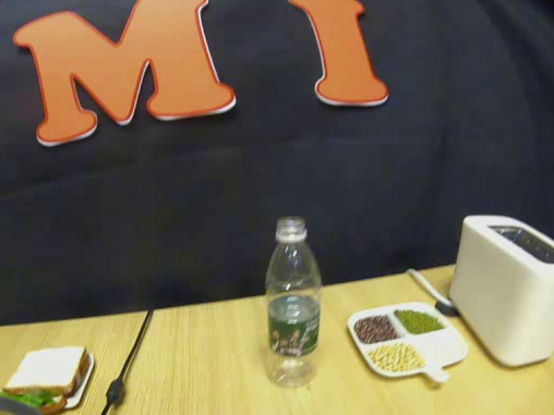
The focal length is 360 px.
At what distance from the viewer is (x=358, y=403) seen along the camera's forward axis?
34.8 cm

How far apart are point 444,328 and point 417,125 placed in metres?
0.451

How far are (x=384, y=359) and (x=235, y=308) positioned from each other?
11.09 inches

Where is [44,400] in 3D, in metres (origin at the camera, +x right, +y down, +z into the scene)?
(-0.271, 0.261, 0.296)

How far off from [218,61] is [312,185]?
30.5 cm

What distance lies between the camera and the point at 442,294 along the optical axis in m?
0.567

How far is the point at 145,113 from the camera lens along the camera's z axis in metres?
0.554

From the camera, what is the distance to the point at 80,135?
0.528 m

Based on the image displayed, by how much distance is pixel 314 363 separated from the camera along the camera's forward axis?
1.308 feet

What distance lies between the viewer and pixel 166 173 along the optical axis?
0.590m

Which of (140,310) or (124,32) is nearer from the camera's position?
(124,32)

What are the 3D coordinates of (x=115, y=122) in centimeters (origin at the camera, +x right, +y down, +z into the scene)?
(-26.0, -17.5, 54.4)

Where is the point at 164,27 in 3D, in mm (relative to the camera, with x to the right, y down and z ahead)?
(-156, -370, 522)

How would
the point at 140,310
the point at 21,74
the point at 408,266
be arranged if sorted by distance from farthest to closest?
1. the point at 408,266
2. the point at 140,310
3. the point at 21,74

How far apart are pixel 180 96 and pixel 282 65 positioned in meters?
0.197

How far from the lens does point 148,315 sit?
0.555 m

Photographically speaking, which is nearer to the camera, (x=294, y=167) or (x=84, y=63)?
(x=84, y=63)

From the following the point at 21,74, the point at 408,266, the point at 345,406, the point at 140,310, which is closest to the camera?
the point at 345,406

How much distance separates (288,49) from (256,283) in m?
0.526

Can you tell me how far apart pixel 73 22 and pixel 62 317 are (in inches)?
26.70

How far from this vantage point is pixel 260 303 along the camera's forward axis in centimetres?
59.5

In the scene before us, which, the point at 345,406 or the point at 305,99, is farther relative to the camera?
the point at 305,99

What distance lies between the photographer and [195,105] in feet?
1.882
